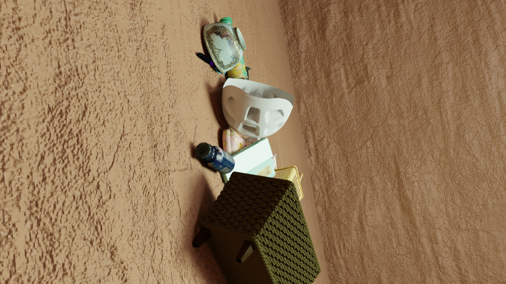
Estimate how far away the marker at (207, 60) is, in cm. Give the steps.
Edges: (196, 53), (215, 67)
Physical size parallel to the image plane ≈ 7.0 cm
Apparent size = √((215 - 196)² + (67 - 53)²) = 24 px
Focal length ≈ 360 px
Distance = focal length × physical size / apparent size = 360 × 7.0 / 24 = 105.0 cm
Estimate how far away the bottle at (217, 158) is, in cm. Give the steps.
Edges: (196, 145), (232, 170)
Physical size parallel to the image plane ≈ 10.9 cm
Apparent size = √((232 - 196)² + (170 - 145)²) = 44 px
Distance = focal length × physical size / apparent size = 360 × 10.9 / 44 = 89.2 cm
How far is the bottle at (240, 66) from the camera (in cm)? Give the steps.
Edges: (230, 17), (238, 78)
Physical size parallel to the image plane ≈ 21.3 cm
Apparent size = √((238 - 230)² + (78 - 17)²) = 62 px
Distance = focal length × physical size / apparent size = 360 × 21.3 / 62 = 123.7 cm
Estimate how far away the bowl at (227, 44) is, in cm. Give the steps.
Edges: (212, 23), (232, 68)
Physical size parallel to the image plane ≈ 15.4 cm
Apparent size = √((232 - 212)² + (68 - 23)²) = 49 px
Distance = focal length × physical size / apparent size = 360 × 15.4 / 49 = 113.1 cm
